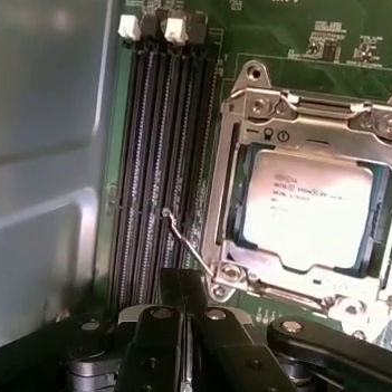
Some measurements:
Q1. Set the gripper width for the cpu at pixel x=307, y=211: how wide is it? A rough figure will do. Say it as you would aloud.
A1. four centimetres

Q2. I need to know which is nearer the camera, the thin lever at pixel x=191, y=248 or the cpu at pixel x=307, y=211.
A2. the cpu

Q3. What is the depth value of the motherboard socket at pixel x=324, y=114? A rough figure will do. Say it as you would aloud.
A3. sixteen centimetres

